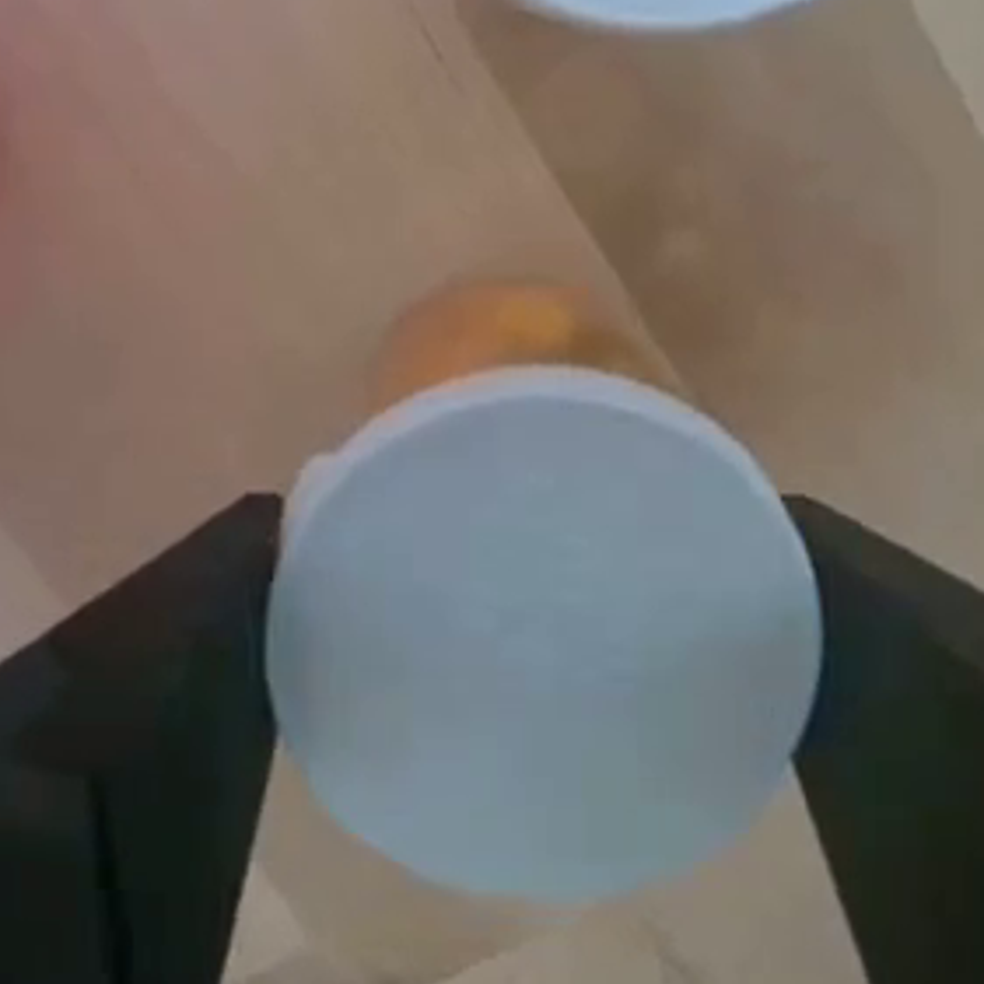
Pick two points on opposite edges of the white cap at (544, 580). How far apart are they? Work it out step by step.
True span ≈ 4.3 cm
Edge pixels: (544, 369), (544, 898)
Apparent span = 898 - 369 = 529 px
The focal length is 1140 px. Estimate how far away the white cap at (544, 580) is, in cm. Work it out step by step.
Depth = focal length · true span / apparent span = 1140 · 4.3 / 529 = 9.3 cm
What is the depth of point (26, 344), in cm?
16.1
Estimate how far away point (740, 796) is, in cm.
9.0
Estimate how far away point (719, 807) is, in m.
0.09
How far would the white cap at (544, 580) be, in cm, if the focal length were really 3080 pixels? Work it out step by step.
Depth = focal length · true span / apparent span = 3080 · 4.3 / 529 = 25.0 cm
